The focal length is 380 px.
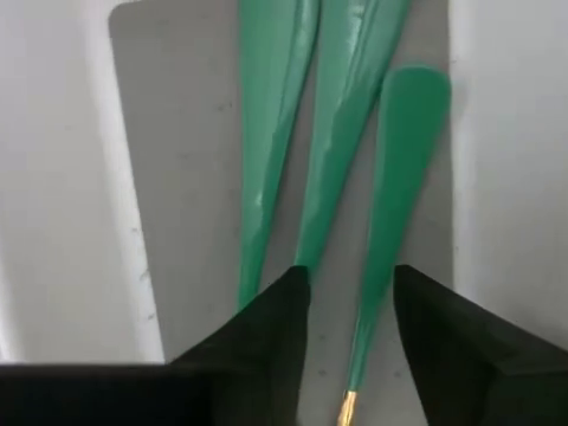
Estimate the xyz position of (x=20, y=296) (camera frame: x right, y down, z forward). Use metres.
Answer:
(-0.057, 0.018, 0.086)

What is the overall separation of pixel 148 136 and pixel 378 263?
0.236 ft

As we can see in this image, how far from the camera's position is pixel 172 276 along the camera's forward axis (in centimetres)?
11.5

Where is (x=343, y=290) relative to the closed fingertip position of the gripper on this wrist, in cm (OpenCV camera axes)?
(-0.1, 0.3, -0.2)

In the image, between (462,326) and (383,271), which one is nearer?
(462,326)

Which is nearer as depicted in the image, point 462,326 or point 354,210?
point 462,326

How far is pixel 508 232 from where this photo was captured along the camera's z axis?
95 millimetres

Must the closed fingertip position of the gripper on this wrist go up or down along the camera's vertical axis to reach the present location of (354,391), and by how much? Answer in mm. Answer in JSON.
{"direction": "down", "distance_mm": 34}

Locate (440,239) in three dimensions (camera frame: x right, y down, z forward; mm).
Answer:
(42, 7, 100)

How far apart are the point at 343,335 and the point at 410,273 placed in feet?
0.09

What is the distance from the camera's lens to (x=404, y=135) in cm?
9.5

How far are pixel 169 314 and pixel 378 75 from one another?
0.295 feet

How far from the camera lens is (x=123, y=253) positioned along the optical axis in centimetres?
11.2

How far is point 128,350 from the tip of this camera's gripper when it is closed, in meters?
0.07

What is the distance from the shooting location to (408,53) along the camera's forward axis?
0.09m

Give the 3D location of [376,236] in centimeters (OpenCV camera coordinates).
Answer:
(2.5, 0.6, 10.1)

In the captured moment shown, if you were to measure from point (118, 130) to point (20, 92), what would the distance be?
25mm

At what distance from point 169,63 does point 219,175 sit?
32 mm

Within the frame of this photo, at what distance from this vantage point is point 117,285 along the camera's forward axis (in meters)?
0.11

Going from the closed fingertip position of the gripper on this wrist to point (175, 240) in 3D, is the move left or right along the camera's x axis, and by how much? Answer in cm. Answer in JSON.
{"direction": "left", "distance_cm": 4.9}

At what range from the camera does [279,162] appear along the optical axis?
102mm

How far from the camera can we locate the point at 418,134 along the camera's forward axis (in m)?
0.09

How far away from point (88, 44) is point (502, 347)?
0.12 m

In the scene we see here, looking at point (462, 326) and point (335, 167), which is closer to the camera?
point (462, 326)

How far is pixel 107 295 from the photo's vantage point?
0.11m
